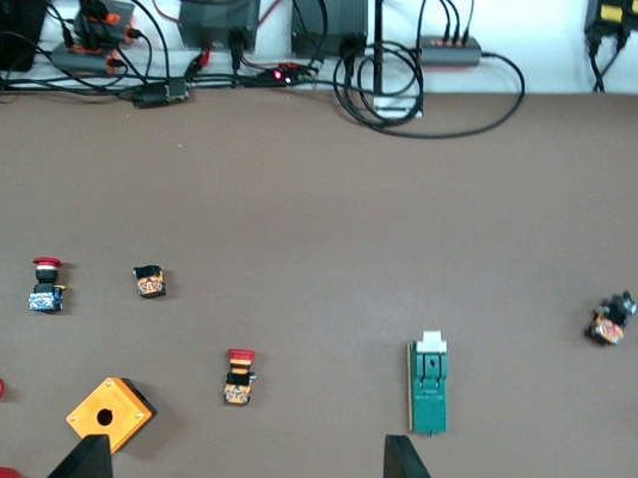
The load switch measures 5.0 centimetres across.
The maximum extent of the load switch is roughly 13.7 centimetres.
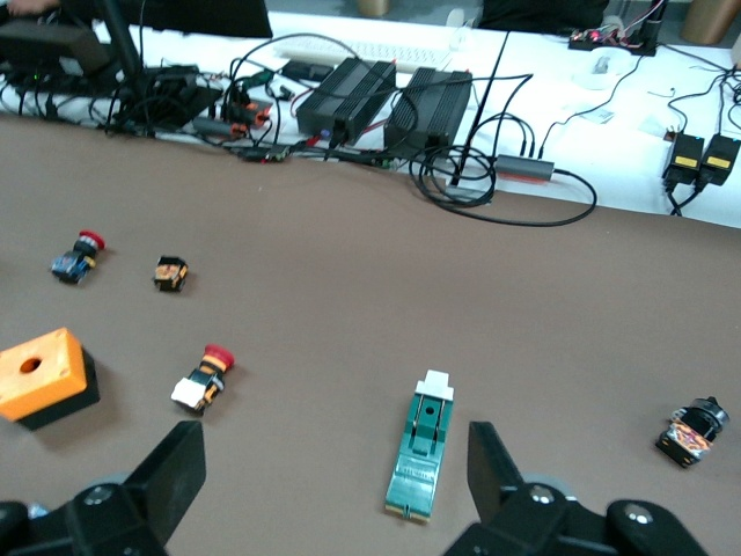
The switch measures 4.2 centimetres across.
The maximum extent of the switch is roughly 14.3 centimetres.
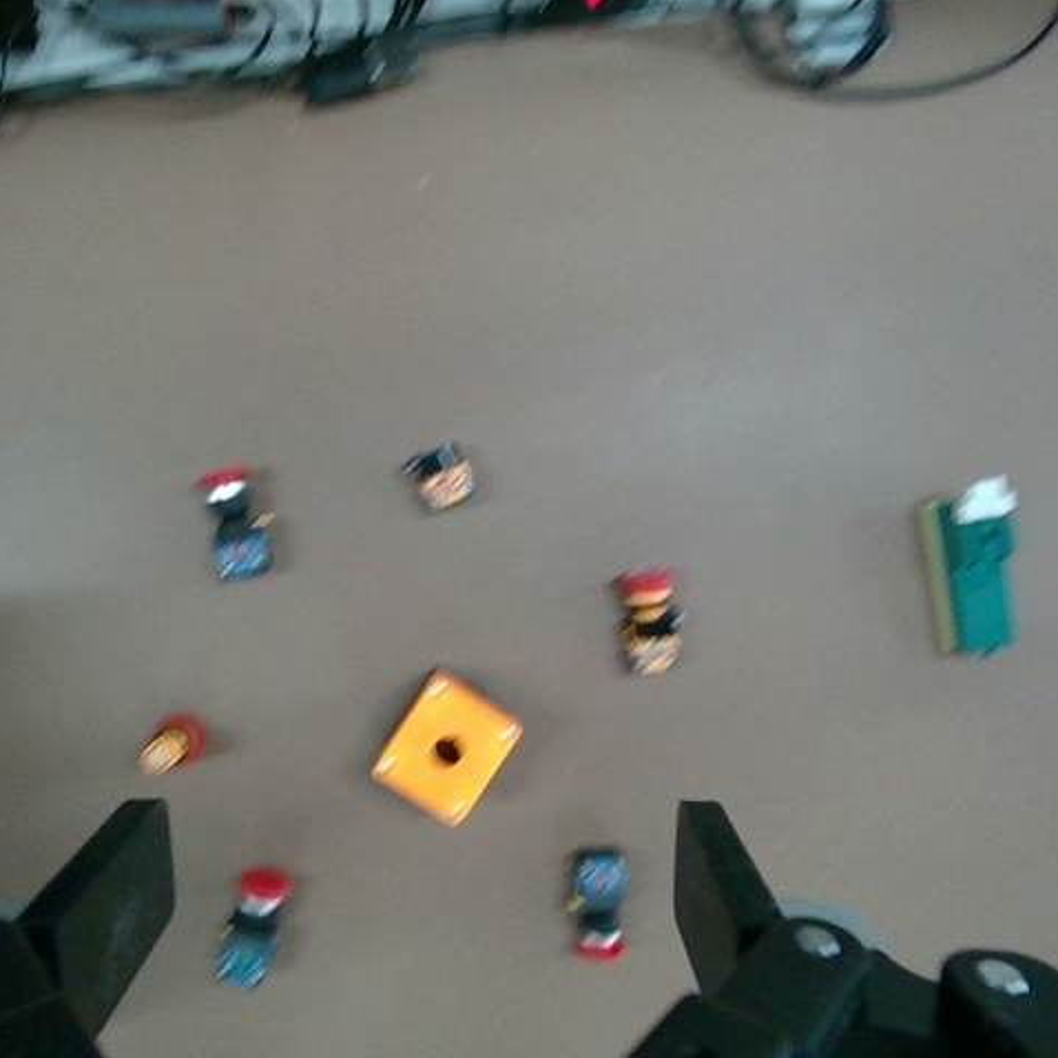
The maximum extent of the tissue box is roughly 13.0 centimetres.
